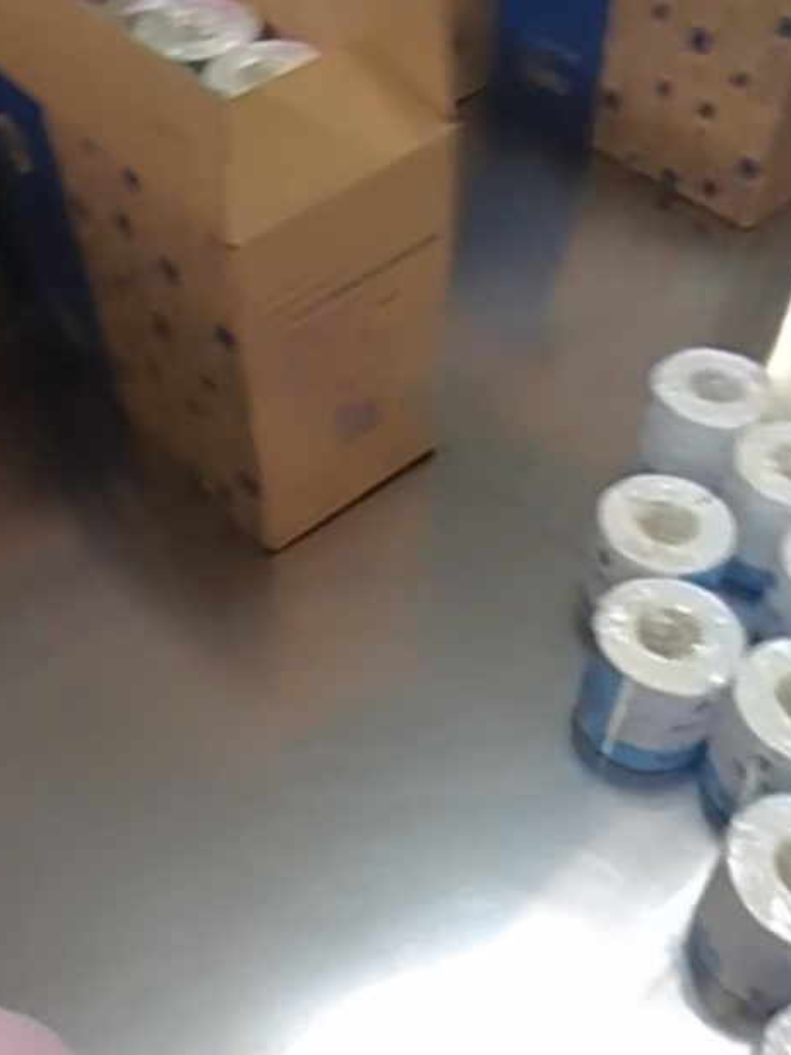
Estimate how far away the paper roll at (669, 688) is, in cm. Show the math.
Endpoints: (689, 582), (612, 764)
Actual size ≈ 14.6 cm
Size in pixels = √((689 − 612)² + (764 − 582)²) = 198 px
Focal length ≈ 1150 px
Depth = focal length × actual size / size in pixels = 1150 × 14.6 / 198 = 84.8 cm
